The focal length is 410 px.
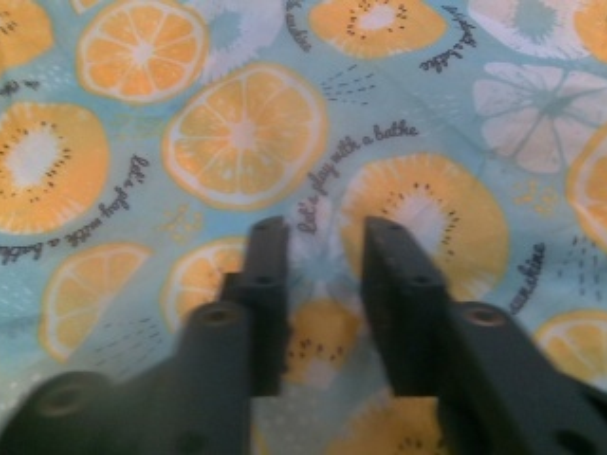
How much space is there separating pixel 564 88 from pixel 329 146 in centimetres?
7.8

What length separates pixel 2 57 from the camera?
14.4cm

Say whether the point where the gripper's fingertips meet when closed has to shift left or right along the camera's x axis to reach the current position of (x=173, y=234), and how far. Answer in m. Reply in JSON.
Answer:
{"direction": "left", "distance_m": 0.041}

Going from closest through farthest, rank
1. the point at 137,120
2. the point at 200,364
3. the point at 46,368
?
1. the point at 200,364
2. the point at 46,368
3. the point at 137,120

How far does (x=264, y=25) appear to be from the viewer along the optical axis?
15.2 centimetres

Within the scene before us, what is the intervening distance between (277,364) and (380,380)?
33mm

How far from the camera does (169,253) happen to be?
11.2 cm

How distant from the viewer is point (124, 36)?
15.0 cm

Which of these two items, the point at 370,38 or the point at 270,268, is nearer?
the point at 270,268

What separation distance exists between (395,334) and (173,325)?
58mm

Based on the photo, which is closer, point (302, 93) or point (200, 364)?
point (200, 364)

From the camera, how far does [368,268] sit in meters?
0.090

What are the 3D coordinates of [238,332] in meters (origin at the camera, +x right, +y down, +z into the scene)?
(-0.011, 0.017, 0.066)

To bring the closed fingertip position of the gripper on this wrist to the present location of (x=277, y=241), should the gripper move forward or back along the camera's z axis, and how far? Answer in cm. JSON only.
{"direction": "back", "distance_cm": 2.4}

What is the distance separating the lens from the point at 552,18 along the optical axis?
0.151 meters

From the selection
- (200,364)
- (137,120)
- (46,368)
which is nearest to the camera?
(200,364)

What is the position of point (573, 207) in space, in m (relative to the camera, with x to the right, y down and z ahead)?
(0.075, -0.006, 0.117)

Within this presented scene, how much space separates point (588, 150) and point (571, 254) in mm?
36

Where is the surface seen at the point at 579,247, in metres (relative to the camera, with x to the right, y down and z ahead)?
(0.073, 0.005, 0.111)

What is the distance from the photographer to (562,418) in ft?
0.166

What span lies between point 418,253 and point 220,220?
0.190 feet

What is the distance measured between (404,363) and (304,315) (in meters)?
0.037

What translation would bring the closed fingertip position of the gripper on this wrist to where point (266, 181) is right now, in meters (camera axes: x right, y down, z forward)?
(-0.015, -0.022, 0.009)

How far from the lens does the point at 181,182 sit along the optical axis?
12.2 cm

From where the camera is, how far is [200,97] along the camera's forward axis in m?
0.137

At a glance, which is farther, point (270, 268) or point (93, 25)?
point (93, 25)

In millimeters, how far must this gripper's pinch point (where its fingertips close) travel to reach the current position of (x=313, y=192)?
20
